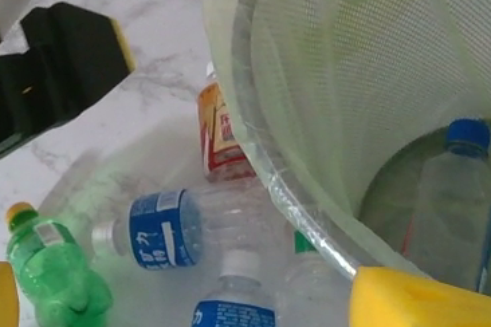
If the green bottle at (69,295)'s image x-coordinate (increasing rightward) were mistakenly reported using the white cap at (239,262)'s, would the value be too large or too small? -> Too large.
Suppose the camera faces due south. Is the white cap at (239,262) on the west or east side of the green bottle at (69,295)? -> West.
Scanning the gripper right-to-left across the camera view, does it line up with the blue-capped bottle at (454,221) after or before crossing where it is now? -> Before.
Were the photo reflected across its horizontal midline, where would the blue-capped bottle at (454,221) end up, left or right? -> Right.
